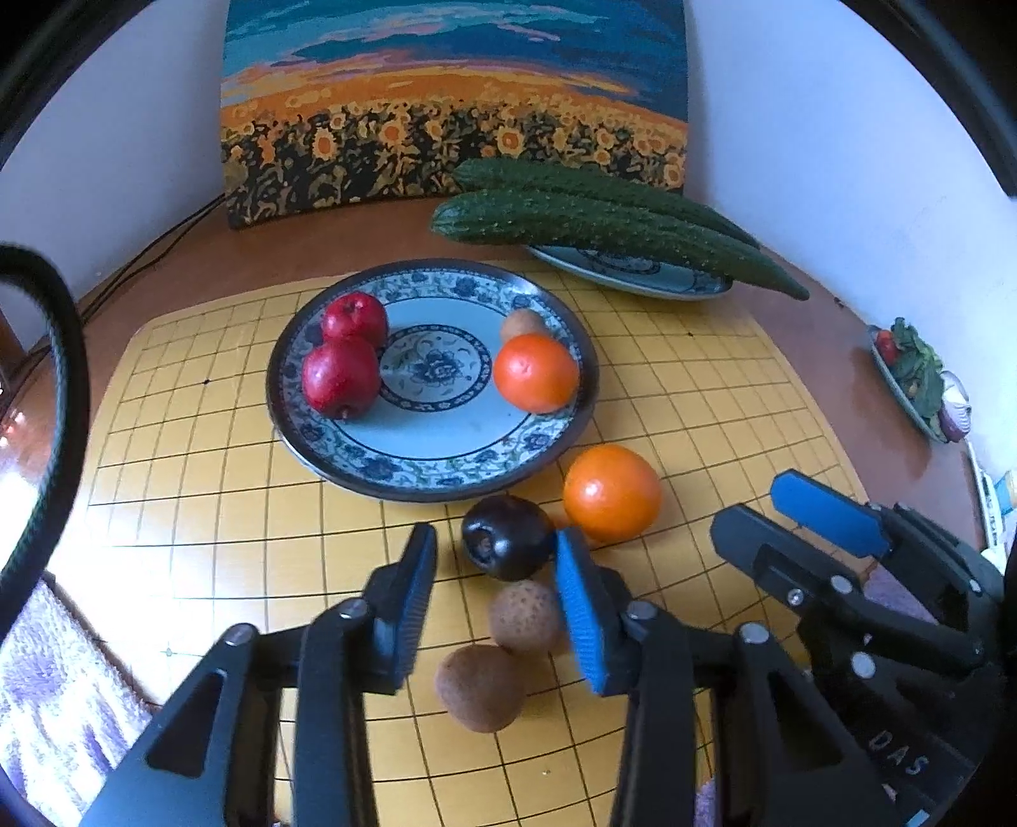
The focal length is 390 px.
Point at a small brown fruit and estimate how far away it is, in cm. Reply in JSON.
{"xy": [523, 323], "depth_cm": 16.6}
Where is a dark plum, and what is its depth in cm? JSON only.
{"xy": [507, 536], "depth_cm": 11.1}
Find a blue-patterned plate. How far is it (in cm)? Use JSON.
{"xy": [439, 458], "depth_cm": 14.6}
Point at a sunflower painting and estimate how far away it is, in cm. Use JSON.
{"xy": [455, 102], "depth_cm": 25.8}
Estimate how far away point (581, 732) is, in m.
0.097
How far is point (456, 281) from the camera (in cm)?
20.8
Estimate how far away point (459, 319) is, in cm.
19.5
